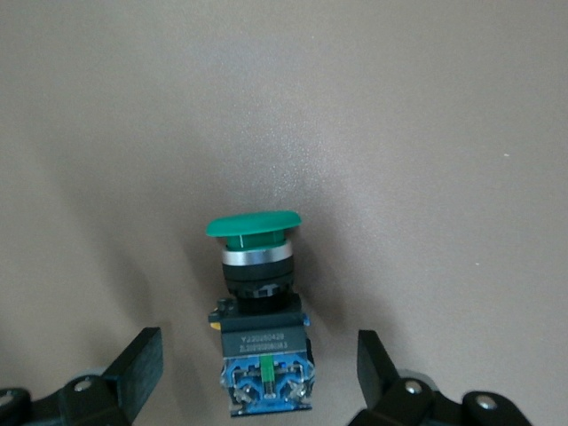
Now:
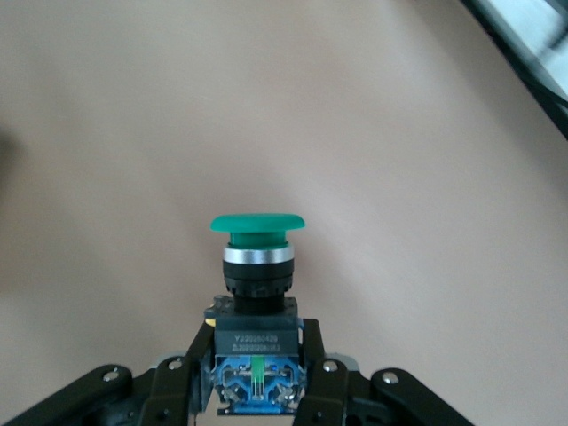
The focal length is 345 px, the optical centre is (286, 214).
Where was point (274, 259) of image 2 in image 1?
moved
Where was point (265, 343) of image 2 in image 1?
moved
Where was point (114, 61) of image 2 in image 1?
out of view
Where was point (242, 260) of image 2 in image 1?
moved
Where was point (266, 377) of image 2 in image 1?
moved
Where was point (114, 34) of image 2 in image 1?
out of view
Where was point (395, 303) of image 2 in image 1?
[286, 16]
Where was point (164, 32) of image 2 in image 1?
out of view
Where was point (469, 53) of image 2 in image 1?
out of view
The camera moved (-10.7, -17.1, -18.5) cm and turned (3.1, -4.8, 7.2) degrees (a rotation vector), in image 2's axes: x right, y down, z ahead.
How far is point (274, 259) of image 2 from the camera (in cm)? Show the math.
Match in image 1: it moved, so can't triangulate
Depth by eye ≈ 12.8 cm
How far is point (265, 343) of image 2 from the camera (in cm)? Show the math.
Match in image 1: it moved, so can't triangulate
Depth by eye ≈ 12.8 cm
